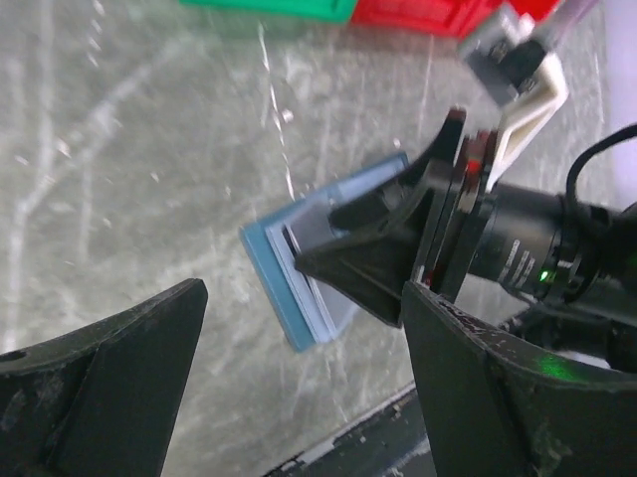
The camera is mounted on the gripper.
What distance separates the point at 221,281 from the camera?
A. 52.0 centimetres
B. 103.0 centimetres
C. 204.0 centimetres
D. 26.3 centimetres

D

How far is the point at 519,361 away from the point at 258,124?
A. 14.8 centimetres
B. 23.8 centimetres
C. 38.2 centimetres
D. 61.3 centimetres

B

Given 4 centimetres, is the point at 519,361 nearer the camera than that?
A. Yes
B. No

B

